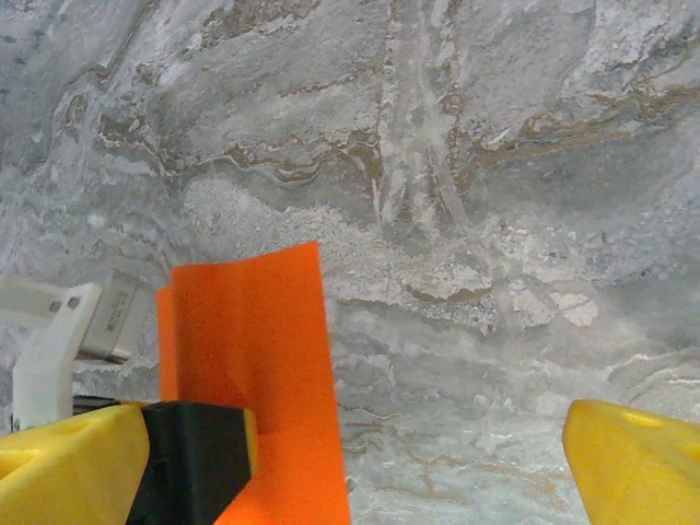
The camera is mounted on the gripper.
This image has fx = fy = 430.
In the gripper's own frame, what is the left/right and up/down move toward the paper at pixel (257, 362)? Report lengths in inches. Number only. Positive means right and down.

(-2.3, 3.7)

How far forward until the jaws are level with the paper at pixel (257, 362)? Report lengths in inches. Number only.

5.5

